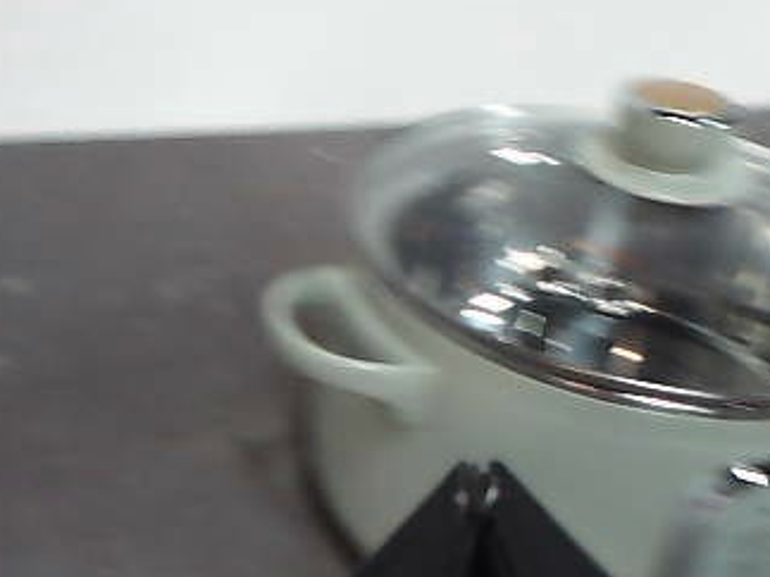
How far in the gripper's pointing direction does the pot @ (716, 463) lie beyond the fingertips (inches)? 7
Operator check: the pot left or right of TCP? right
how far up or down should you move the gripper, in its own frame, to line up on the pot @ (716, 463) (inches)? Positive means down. 4
